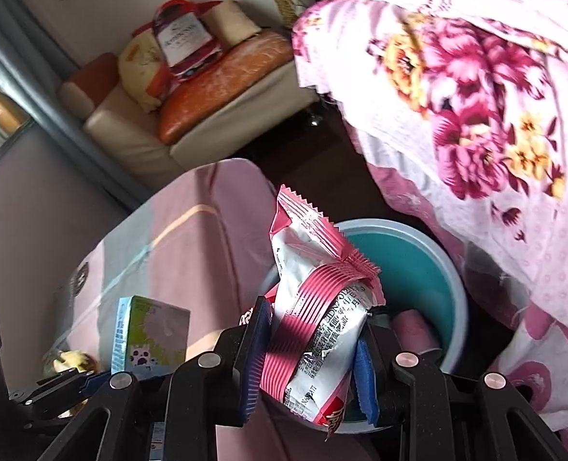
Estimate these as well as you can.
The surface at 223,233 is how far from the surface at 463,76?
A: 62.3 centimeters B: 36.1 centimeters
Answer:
B
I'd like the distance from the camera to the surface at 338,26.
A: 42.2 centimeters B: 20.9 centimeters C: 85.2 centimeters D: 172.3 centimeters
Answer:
A
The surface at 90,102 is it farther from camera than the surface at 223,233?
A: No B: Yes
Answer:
B
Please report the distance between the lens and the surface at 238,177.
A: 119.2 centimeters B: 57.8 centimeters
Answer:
B
